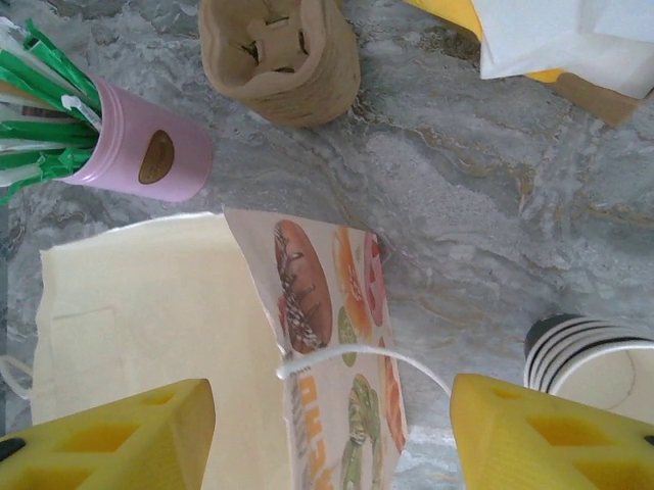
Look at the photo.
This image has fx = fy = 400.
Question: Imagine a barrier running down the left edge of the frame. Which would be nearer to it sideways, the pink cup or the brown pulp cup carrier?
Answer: The pink cup.

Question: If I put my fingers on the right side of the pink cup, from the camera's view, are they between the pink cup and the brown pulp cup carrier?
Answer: Yes.

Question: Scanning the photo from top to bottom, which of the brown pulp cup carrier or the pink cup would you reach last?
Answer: The pink cup.

